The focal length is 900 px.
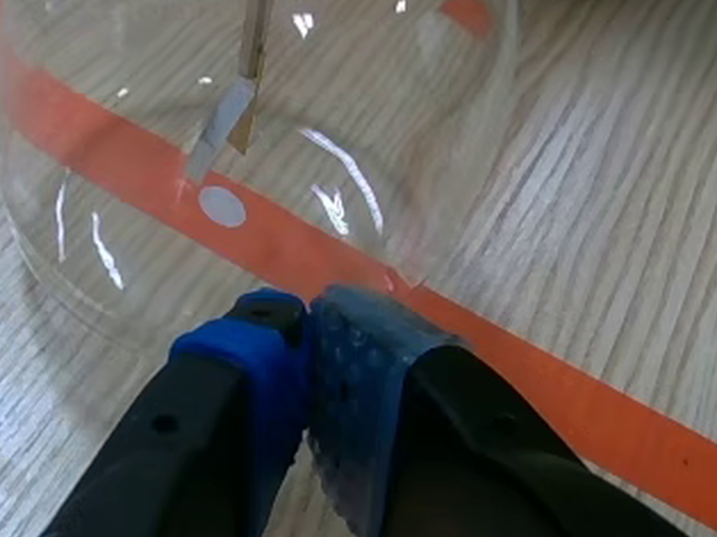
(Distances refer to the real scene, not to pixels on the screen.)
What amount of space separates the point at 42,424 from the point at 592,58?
0.190m

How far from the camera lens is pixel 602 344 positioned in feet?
0.682

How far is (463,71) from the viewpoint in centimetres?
25.5

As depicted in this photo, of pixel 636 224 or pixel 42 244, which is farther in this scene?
pixel 636 224

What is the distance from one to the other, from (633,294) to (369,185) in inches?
2.63

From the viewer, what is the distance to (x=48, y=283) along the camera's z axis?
180mm

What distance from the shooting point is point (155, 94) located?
209mm

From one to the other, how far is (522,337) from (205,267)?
0.234 feet

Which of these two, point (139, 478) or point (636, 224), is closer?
point (139, 478)

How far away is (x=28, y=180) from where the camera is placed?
191mm

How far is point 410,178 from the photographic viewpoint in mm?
223

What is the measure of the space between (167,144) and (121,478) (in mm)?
138

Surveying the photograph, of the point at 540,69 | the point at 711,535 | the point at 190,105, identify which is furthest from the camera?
the point at 540,69

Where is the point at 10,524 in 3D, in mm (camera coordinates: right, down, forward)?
(-62, 45, 150)

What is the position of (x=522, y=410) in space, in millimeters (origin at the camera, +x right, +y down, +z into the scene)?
(17, 15, 95)

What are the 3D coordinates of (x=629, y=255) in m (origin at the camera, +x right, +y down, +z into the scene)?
(0.065, -0.003, 0.227)

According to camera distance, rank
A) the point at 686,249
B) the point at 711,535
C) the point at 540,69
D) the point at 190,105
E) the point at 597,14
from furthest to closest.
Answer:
1. the point at 597,14
2. the point at 540,69
3. the point at 686,249
4. the point at 190,105
5. the point at 711,535

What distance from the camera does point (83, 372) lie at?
17.2 cm

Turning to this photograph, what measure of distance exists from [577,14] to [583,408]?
0.456ft

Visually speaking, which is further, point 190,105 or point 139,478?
point 190,105

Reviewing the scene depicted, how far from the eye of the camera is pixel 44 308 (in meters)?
0.178

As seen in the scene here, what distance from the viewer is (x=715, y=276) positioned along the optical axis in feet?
0.753

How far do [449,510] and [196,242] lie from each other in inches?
4.50
